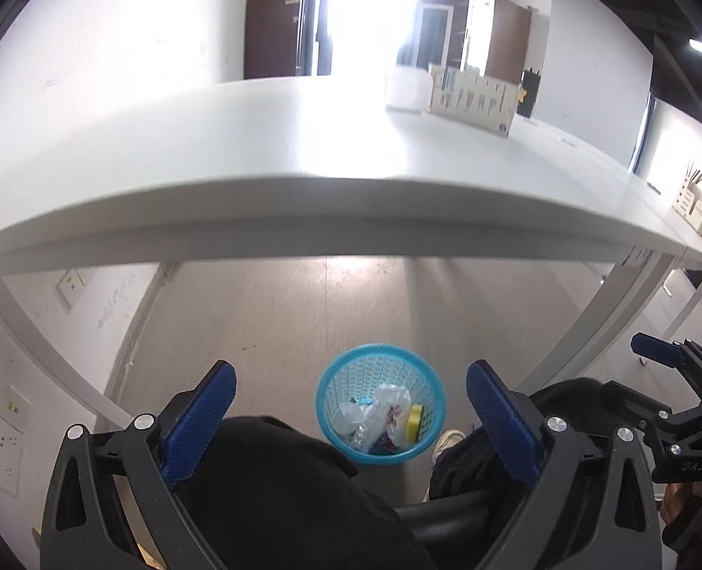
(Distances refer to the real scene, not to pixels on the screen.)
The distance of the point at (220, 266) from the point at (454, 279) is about 40.5 inches.
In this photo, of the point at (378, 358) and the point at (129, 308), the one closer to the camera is the point at (378, 358).
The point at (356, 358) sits 24.8 inches from the camera.
